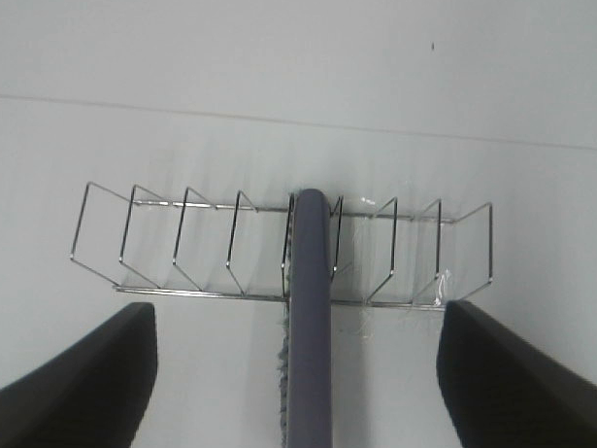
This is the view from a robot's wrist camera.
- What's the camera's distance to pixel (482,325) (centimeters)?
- The camera is 10.1cm from pixel (482,325).
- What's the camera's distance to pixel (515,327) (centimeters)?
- The camera is 42.6cm from pixel (515,327).
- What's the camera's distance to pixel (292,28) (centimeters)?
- The camera is 49.7cm from pixel (292,28).
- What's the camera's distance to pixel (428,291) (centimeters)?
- The camera is 43.4cm from pixel (428,291).
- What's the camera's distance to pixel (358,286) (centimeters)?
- The camera is 43.6cm from pixel (358,286).
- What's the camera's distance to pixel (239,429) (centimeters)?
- The camera is 40.9cm from pixel (239,429).
